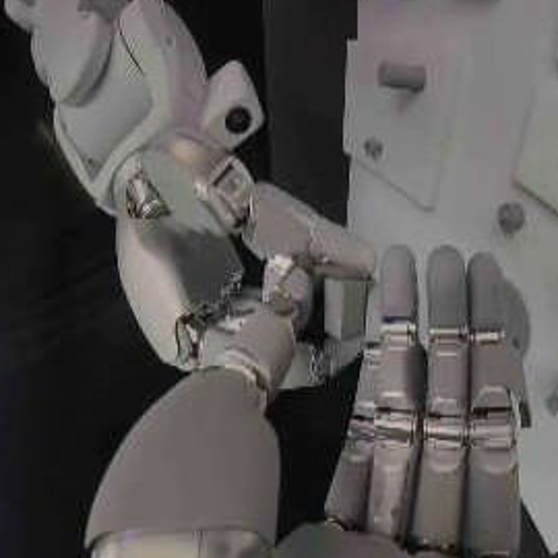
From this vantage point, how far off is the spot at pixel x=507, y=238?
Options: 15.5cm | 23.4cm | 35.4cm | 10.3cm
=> 15.5cm
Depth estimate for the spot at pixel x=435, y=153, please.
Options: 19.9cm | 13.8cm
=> 19.9cm
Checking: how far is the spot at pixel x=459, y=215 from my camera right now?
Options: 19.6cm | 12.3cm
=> 19.6cm
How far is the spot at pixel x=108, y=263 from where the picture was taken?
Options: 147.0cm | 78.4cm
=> 147.0cm
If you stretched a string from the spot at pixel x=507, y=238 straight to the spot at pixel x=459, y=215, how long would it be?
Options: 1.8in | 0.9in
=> 1.8in
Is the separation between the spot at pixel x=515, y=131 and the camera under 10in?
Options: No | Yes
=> Yes
